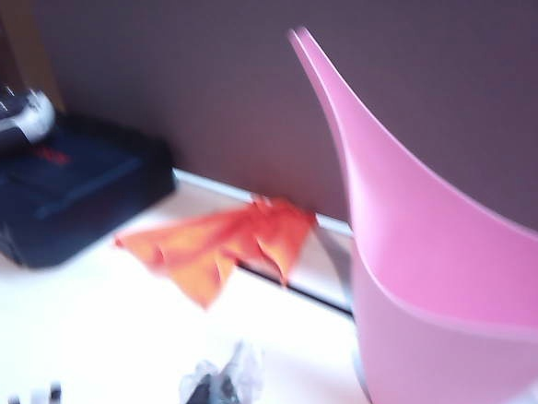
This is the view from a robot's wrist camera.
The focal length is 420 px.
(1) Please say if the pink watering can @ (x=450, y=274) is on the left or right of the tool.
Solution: right
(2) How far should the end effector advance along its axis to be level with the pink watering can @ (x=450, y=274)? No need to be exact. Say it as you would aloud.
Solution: nineteen centimetres
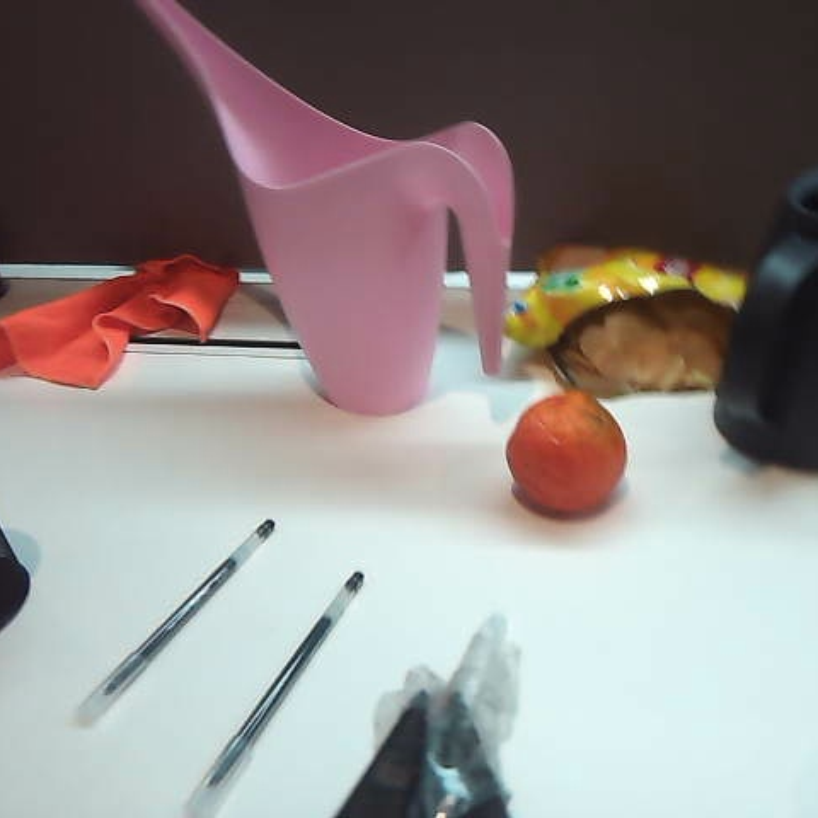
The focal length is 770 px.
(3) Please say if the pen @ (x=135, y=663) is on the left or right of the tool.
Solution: left
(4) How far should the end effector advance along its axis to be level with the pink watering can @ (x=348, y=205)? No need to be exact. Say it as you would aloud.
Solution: forty centimetres
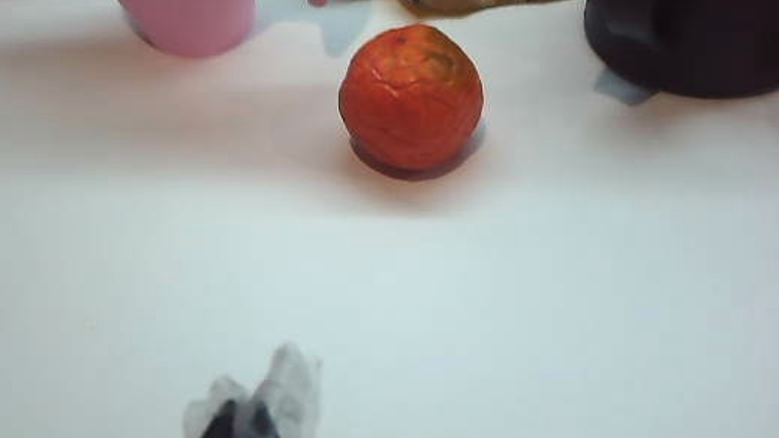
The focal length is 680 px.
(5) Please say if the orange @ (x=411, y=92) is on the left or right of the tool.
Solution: right
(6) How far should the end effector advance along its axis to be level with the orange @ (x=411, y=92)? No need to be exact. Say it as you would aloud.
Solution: twenty-three centimetres
